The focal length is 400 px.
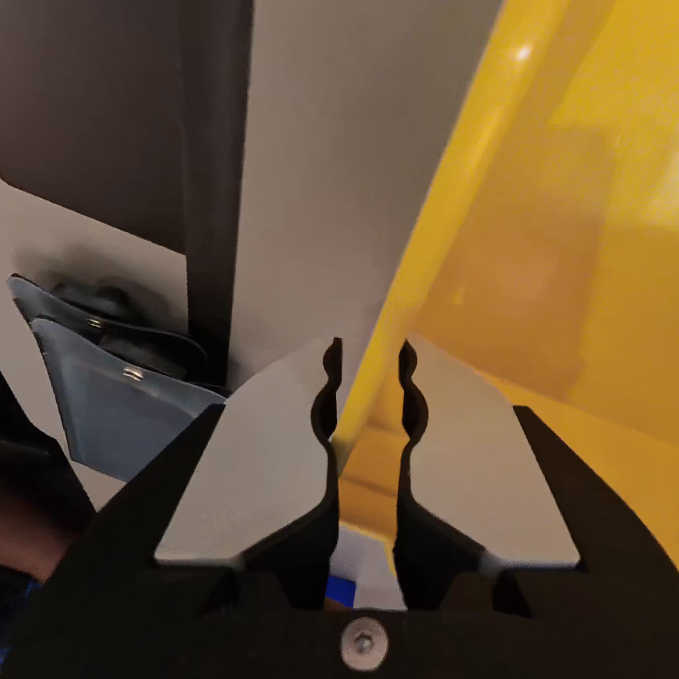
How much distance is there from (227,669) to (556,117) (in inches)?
6.03

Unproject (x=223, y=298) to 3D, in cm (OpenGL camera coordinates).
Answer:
(-5.9, 2.0, -21.4)

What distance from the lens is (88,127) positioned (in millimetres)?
174

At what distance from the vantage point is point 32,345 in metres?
0.294

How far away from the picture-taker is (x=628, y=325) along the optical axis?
0.507 ft

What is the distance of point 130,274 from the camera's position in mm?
222

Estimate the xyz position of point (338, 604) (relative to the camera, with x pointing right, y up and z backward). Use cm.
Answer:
(0.0, -35.0, -50.3)

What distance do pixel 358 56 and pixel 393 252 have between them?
0.067m

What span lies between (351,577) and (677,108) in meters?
0.563

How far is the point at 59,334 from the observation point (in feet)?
0.700

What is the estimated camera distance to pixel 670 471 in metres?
0.176

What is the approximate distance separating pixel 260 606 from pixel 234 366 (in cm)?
20.2

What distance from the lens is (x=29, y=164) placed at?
0.195 m

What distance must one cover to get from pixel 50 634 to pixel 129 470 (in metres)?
0.309

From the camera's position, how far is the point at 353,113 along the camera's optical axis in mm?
141

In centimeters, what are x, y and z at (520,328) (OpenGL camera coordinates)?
(7.9, 0.4, -16.7)

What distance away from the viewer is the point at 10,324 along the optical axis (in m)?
0.284

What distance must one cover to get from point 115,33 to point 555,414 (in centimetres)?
22.9
